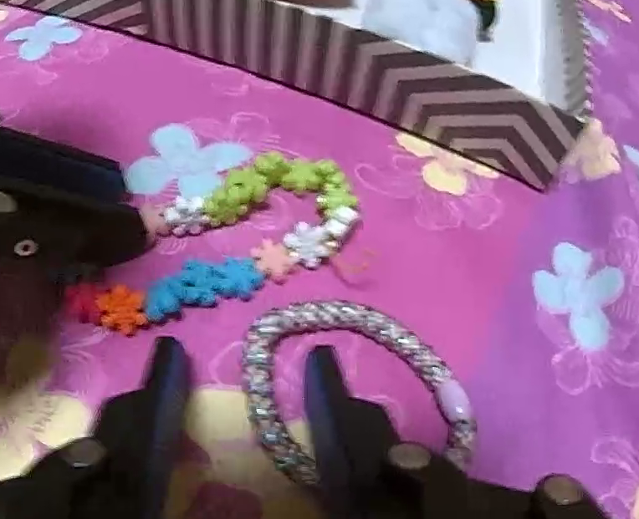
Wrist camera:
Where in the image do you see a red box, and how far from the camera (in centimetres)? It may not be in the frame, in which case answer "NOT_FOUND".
NOT_FOUND
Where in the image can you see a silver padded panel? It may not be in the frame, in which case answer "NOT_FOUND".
NOT_FOUND
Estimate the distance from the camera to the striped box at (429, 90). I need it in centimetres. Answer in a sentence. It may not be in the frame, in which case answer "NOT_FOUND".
The distance from the camera to the striped box at (429, 90) is 17.2 cm.
